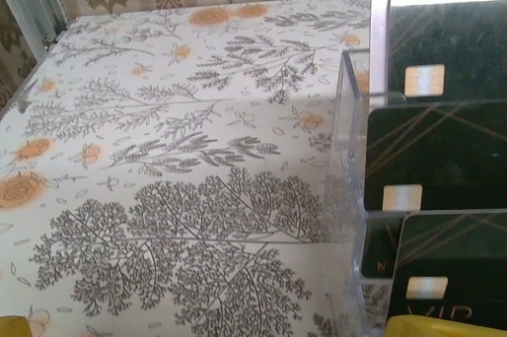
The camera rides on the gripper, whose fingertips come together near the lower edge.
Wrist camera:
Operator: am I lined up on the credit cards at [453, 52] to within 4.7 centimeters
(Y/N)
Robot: N
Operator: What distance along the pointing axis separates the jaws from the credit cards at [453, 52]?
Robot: About 4.9 centimeters
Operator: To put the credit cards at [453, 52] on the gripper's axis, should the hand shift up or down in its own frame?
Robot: Up
